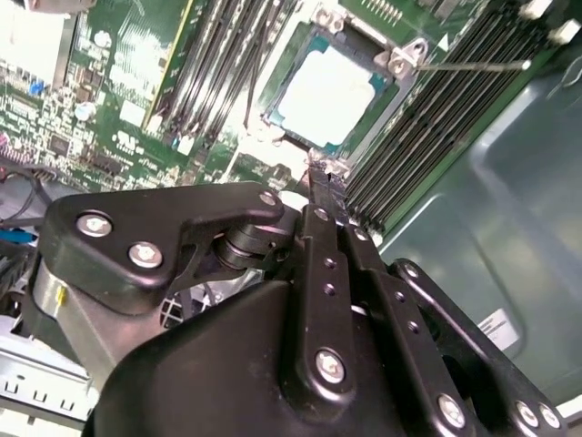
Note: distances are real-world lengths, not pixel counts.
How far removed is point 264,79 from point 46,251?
0.160m

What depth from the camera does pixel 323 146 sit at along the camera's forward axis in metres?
0.216

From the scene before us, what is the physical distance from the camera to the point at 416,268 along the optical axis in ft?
0.398

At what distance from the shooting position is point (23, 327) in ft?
0.759

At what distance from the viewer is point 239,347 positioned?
6.6 centimetres

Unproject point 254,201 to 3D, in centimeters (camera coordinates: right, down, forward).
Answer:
(-1.1, -0.4, 10.8)

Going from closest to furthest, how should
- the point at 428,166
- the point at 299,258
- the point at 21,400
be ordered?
1. the point at 299,258
2. the point at 428,166
3. the point at 21,400

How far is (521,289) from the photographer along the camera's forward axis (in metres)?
0.148

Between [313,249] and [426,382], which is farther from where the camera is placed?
[313,249]

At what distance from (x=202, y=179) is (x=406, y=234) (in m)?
0.141

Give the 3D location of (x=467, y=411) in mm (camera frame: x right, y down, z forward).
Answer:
(34, 37, 68)

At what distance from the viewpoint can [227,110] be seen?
0.692ft

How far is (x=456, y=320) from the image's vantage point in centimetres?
10.3

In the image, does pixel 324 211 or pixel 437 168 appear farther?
pixel 437 168

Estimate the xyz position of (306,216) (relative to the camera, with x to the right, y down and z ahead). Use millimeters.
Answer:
(5, 0, 115)

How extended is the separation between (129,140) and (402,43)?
0.559 feet

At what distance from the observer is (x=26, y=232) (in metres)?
0.271

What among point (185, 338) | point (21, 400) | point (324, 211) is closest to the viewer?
point (185, 338)

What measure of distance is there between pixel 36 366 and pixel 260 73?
0.232 metres

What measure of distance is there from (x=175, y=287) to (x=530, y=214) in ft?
0.507

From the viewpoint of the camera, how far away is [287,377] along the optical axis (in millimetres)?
61

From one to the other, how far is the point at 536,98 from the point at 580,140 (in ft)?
0.159

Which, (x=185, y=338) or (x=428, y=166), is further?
(x=428, y=166)
